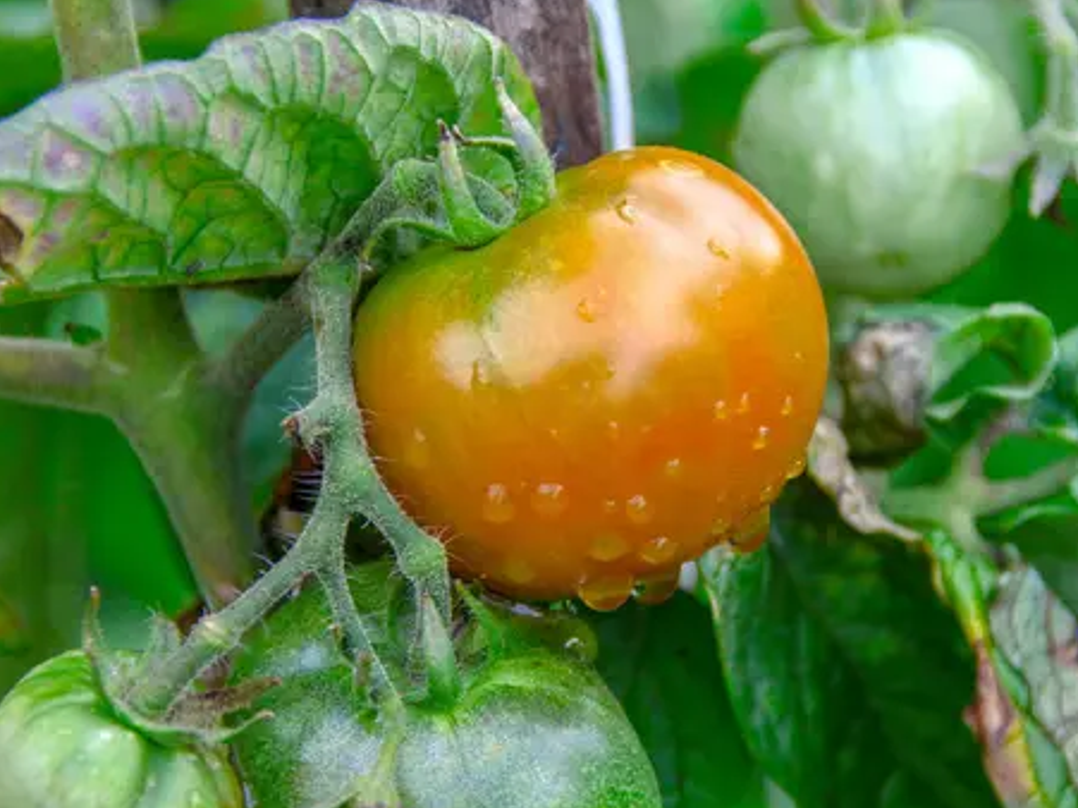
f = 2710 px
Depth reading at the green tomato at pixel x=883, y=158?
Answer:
457 mm
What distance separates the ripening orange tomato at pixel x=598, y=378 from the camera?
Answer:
368 mm
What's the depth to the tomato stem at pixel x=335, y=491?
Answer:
370 mm
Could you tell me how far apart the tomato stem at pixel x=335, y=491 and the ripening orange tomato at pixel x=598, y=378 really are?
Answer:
39 mm
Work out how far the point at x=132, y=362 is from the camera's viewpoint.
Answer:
414 mm
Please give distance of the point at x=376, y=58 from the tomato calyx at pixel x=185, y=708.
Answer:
93 mm
